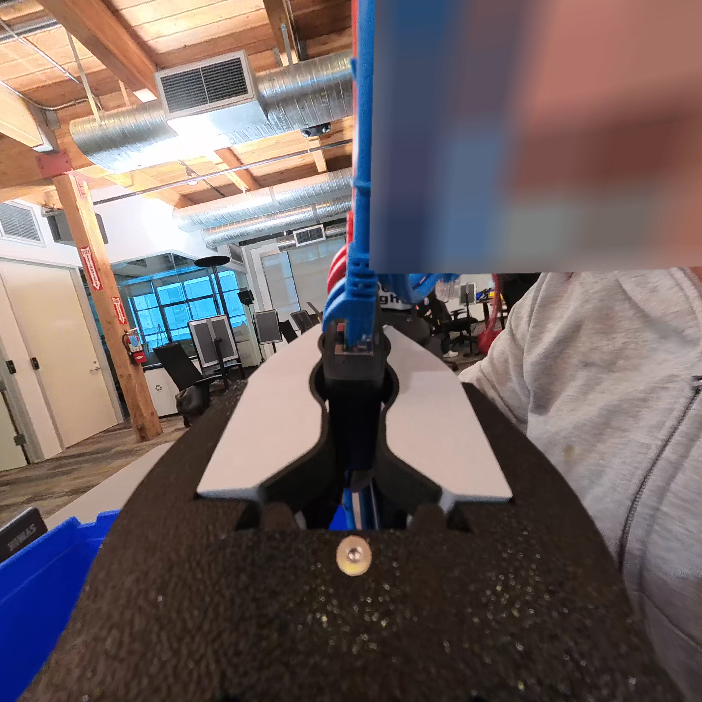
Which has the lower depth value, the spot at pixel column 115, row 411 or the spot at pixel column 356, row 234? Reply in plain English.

Should be the spot at pixel column 356, row 234.

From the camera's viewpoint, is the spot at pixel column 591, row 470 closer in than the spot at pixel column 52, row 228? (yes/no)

Yes

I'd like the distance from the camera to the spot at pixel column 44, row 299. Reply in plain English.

Depth: 379 centimeters.

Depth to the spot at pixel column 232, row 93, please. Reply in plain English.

Looks like 212 centimeters.

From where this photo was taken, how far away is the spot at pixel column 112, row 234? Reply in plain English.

Estimated at 438 centimeters.

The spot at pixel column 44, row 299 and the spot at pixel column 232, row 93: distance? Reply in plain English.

My estimate is 371 centimeters.

